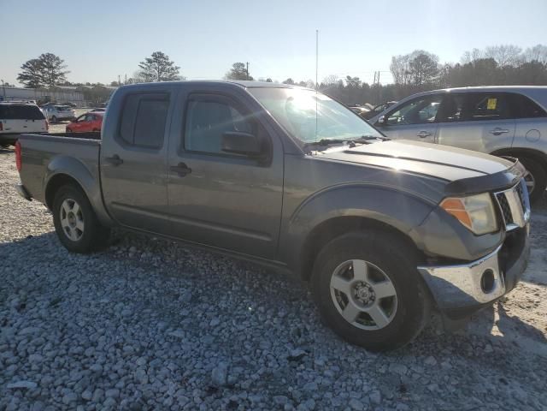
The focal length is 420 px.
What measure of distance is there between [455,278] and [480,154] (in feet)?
4.52

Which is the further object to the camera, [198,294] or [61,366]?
[198,294]

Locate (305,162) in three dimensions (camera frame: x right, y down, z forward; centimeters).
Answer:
(23, -31, 300)

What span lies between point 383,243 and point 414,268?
9.4 inches

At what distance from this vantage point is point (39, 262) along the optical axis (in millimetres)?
4488

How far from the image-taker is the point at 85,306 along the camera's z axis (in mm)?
3510

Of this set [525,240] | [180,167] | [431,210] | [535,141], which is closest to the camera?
[431,210]

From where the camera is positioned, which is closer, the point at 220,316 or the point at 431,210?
the point at 431,210

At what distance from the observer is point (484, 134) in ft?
21.2

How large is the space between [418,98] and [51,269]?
5.95 meters

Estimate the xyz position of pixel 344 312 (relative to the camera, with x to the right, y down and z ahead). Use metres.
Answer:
(0.49, 0.74, 2.91)

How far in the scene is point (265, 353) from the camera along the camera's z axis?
9.43 ft

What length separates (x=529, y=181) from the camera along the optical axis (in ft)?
20.9

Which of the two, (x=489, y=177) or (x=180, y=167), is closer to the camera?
(x=489, y=177)

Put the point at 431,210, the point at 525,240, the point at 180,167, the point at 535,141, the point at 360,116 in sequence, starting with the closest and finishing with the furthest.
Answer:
1. the point at 431,210
2. the point at 525,240
3. the point at 180,167
4. the point at 360,116
5. the point at 535,141

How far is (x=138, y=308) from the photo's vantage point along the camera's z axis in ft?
11.4

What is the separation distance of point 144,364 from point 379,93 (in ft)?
195

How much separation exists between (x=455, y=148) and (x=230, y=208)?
2014 millimetres

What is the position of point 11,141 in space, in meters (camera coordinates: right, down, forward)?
(-9.42, -2.29, 15.05)

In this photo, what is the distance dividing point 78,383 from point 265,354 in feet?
3.86

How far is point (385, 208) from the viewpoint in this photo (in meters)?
2.64

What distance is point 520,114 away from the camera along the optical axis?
6312 mm

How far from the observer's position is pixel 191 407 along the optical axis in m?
2.36
